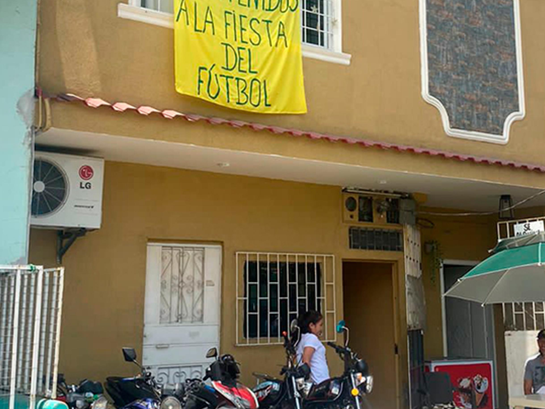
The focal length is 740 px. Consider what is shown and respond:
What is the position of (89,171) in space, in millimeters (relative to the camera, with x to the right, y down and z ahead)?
(-1885, -344, 7763)

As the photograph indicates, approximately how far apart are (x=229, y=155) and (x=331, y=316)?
3041 millimetres

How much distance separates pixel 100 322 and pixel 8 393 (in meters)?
2.65

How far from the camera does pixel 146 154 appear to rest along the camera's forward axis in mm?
8159

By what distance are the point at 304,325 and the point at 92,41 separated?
374 cm

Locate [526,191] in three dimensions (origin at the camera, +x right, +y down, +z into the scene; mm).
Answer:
(3565, -187, 10259)

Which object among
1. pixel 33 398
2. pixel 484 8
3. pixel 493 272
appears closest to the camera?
pixel 33 398

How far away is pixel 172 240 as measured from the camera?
8.90 m

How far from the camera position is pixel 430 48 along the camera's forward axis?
9578 mm

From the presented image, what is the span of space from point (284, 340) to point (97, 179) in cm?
269

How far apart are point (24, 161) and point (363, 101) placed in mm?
4087

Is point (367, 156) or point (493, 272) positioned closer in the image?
point (493, 272)

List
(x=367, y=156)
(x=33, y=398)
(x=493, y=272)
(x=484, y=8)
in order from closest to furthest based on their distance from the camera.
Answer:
(x=33, y=398)
(x=493, y=272)
(x=367, y=156)
(x=484, y=8)

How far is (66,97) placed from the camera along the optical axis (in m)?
6.84

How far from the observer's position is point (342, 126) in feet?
28.4

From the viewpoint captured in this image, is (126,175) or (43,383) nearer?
(43,383)

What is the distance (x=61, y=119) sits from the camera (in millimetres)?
6818

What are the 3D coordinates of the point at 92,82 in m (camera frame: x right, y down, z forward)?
(-1.72, -1.17, 7.18)

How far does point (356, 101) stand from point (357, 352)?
4.28 meters

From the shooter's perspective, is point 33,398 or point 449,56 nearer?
point 33,398

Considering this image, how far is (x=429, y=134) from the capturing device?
937cm

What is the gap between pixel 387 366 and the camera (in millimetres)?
10866

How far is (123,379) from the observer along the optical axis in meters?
7.22
